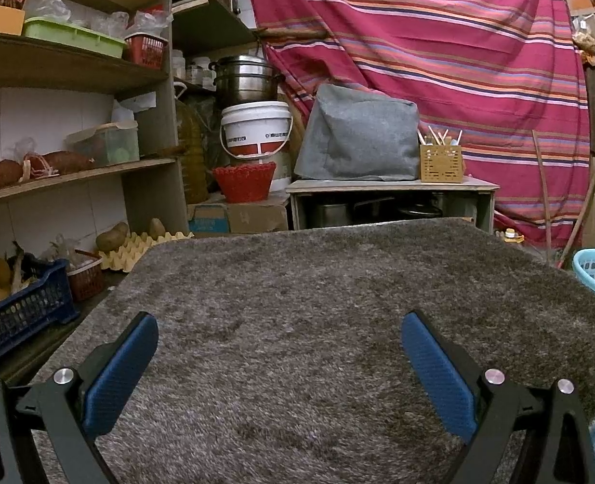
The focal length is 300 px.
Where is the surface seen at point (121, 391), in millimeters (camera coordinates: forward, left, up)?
(73, 54, -48)

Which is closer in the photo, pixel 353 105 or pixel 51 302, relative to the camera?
pixel 51 302

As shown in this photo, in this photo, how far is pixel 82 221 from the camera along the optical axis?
2.541 feet

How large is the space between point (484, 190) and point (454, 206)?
161 mm

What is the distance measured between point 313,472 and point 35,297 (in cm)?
56.6

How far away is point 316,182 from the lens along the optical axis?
1153 millimetres

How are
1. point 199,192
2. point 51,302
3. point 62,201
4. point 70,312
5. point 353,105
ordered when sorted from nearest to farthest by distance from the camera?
point 51,302 < point 70,312 < point 62,201 < point 353,105 < point 199,192

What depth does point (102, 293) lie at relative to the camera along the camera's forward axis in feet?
2.040

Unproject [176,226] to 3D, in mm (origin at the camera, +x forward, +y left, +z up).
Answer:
(975, 421, 53)

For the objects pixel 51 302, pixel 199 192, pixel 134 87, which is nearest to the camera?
pixel 51 302

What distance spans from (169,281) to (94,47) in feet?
2.042

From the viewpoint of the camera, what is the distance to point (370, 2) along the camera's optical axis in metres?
1.042

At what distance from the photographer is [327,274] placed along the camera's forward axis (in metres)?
0.454

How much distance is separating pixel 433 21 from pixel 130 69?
131.3cm

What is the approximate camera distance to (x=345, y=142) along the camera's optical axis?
3.470ft

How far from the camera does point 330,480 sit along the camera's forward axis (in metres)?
0.146

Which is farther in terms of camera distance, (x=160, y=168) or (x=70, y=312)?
(x=160, y=168)

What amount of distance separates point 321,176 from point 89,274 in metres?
0.917

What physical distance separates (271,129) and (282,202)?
0.377 meters

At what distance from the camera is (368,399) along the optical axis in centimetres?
21.3

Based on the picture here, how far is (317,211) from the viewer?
3.741ft

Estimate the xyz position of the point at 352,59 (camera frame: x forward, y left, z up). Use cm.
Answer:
(118.6, -27.2, 84.4)

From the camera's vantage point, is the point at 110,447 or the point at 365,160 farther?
the point at 365,160
